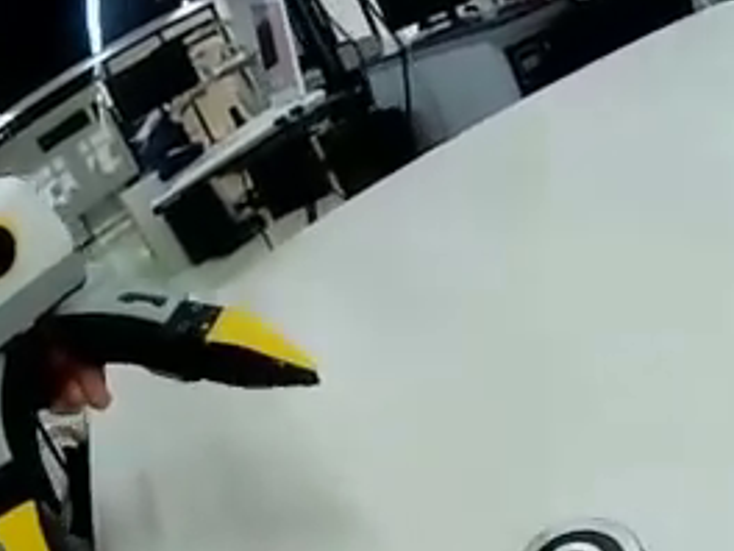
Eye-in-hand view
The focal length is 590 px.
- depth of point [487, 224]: 42.9 centimetres.
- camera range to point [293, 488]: 26.8 centimetres.
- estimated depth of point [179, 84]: 367.3 centimetres.
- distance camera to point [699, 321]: 23.2 centimetres.
